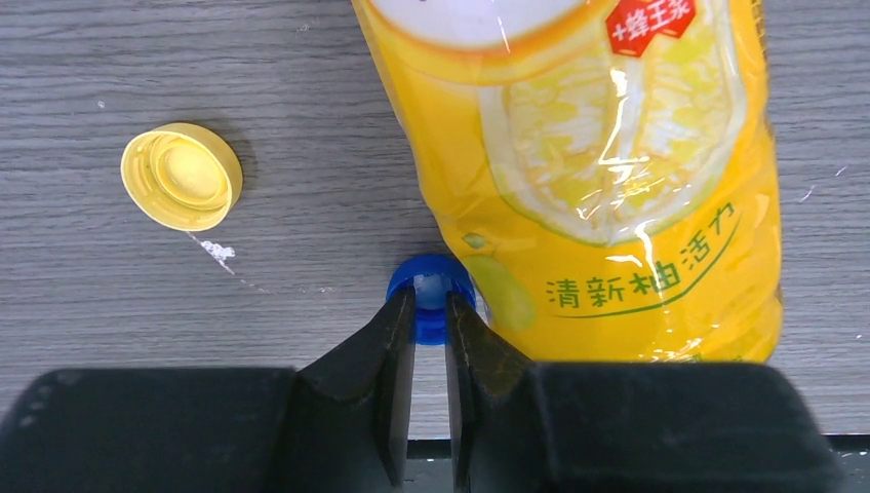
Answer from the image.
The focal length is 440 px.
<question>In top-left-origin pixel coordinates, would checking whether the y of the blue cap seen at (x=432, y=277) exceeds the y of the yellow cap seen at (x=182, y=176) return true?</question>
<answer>yes</answer>
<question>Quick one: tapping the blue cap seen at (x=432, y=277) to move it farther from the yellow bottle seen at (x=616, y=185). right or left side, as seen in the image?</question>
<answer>right</answer>
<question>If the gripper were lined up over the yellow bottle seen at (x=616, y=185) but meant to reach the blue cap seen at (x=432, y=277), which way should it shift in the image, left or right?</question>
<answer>left</answer>
